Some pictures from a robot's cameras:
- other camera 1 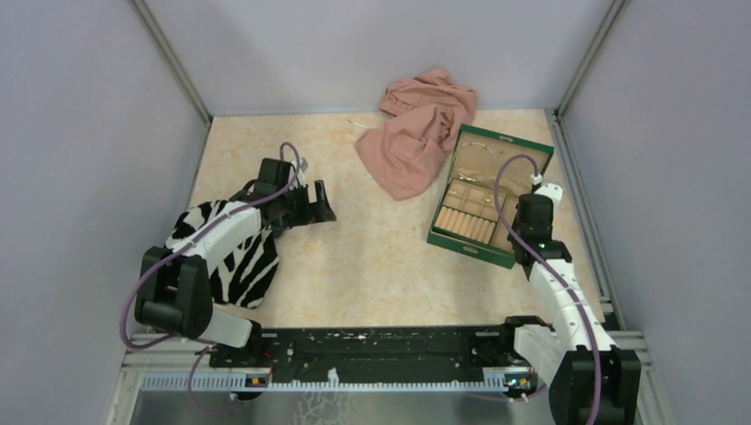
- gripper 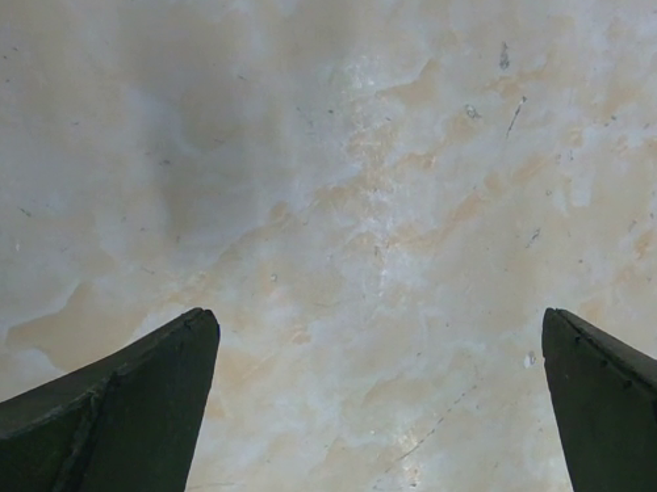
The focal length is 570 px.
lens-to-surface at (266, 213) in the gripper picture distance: 21.0 cm.
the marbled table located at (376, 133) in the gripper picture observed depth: 21.5 cm.
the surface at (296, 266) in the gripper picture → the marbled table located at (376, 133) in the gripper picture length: 5.9 cm.
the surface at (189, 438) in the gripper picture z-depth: 13.1 cm.
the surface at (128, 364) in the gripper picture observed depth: 10.7 cm.
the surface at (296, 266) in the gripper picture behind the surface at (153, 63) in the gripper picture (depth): 3.6 cm.
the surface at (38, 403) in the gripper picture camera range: 9.0 cm.
